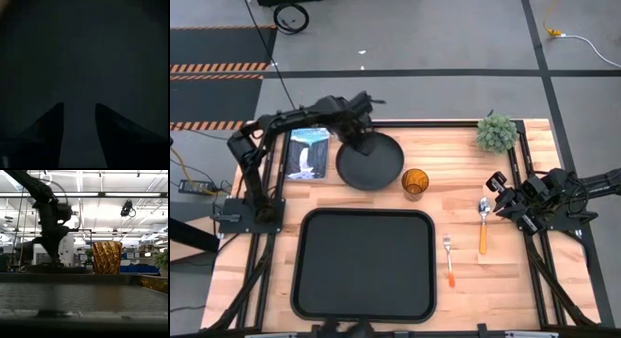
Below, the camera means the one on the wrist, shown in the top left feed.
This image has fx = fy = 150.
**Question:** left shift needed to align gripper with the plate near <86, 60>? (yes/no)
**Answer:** no

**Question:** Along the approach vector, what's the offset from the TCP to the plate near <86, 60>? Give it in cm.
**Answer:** 8.8 cm forward.

